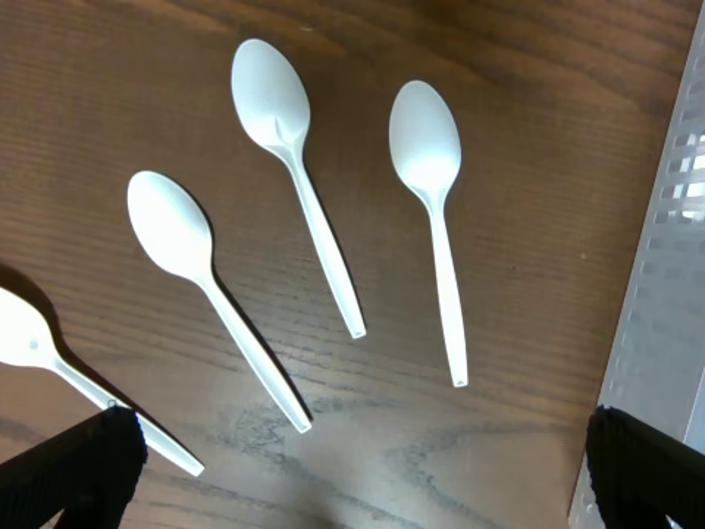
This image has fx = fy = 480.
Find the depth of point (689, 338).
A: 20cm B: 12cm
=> A
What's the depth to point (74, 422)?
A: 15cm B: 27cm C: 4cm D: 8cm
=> B
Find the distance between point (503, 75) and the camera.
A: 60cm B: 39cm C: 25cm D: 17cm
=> C
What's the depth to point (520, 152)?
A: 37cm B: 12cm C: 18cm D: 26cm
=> D
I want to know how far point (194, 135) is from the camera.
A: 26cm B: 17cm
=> A
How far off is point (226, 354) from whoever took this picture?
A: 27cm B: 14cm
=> A
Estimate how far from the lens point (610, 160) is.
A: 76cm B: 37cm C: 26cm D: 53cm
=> C
